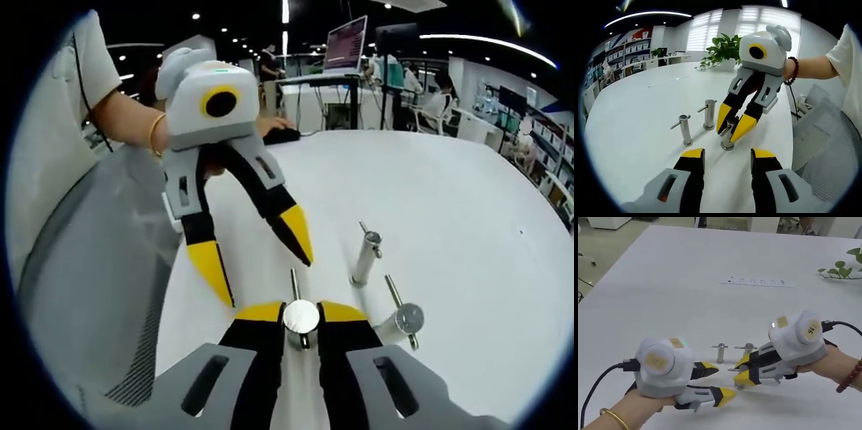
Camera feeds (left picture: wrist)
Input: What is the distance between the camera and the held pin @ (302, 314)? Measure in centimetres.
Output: 9.4 cm
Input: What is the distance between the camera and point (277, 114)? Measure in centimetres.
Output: 319.8 cm
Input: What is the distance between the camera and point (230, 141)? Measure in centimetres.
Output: 14.6 cm
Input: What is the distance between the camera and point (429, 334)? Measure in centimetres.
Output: 11.4 cm
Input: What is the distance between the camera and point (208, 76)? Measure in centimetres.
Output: 8.4 cm
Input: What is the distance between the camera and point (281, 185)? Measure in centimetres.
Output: 15.3 cm
